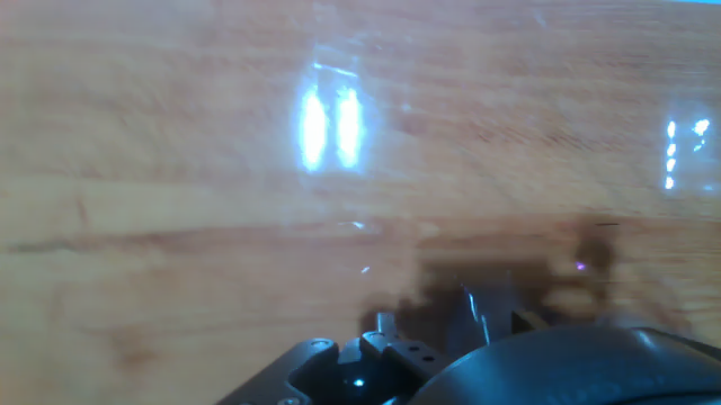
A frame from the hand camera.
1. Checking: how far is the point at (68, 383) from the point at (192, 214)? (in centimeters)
17 cm
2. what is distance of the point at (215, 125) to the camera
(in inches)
16 in
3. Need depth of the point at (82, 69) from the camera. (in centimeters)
40 cm
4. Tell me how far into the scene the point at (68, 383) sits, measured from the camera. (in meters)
0.40 m
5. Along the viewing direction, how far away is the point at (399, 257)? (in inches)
16 in
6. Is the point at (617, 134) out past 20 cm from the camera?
yes
